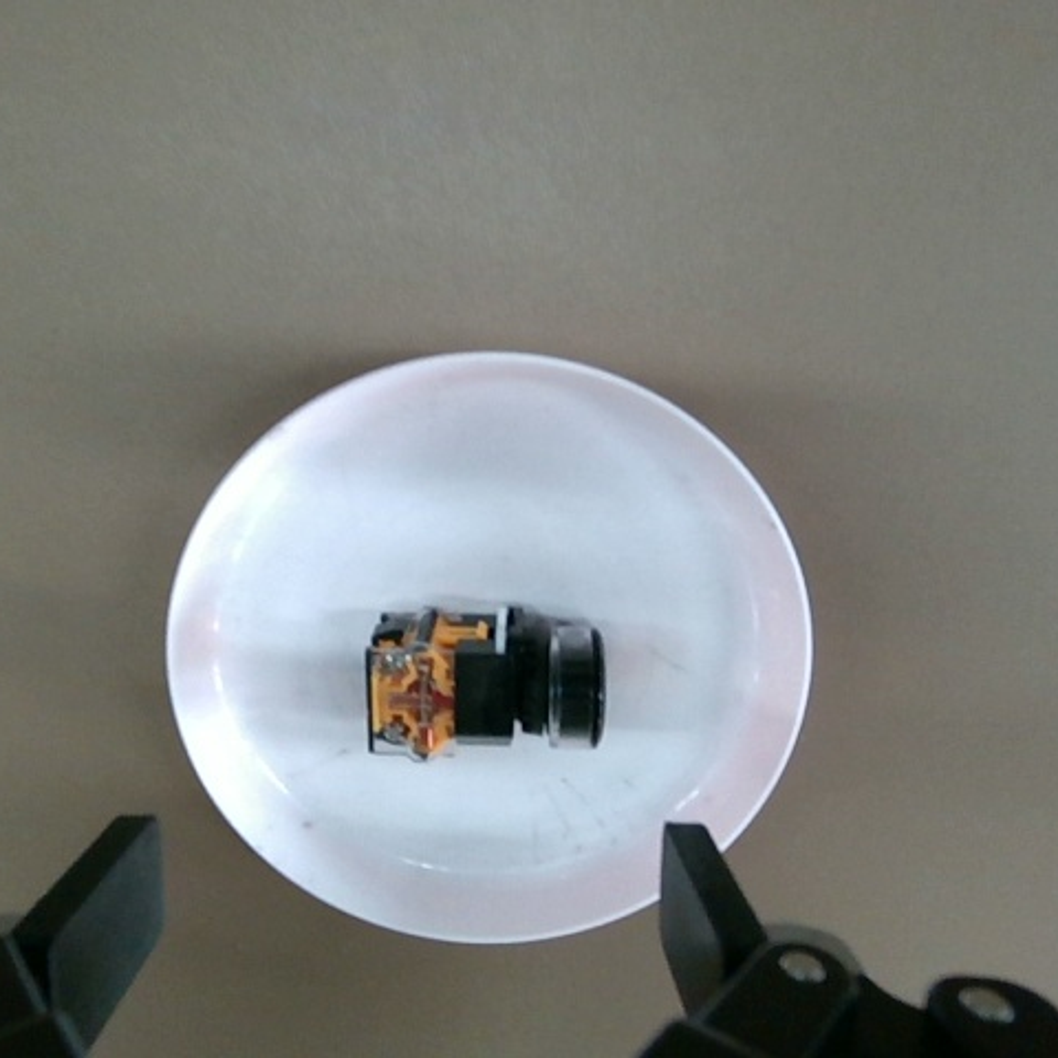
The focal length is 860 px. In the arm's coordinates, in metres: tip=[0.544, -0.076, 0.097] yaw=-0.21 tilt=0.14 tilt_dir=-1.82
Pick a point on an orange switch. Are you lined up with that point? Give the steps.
Orange switch: pixel (486, 682)
Going straight down, the gripper lands at: (434, 678)
Offset right in the picture ≈ 0.014 m
Offset up in the picture ≈ 0.000 m
Picture right, in the arm's axes = (cos(yaw), sin(yaw)) = (cos(-0.21), sin(-0.21)) = (0.978, -0.208)
Picture up, in the arm's axes = (-sin(yaw), cos(yaw)) = (0.208, 0.978)
Move = offset right · picture right + offset up · picture up = 0.014 · (0.978, -0.208) + 0.000 · (0.208, 0.978) = (0.014, -0.003) m
New position = tip + move = (0.544, -0.076) + (0.014, -0.003) = (0.558, -0.079) m
Length of the move = √(0.014² + (-0.003)²) = 0.014 m
Lined up (within 0.02 m)? 0.014 < 0.02, so yes
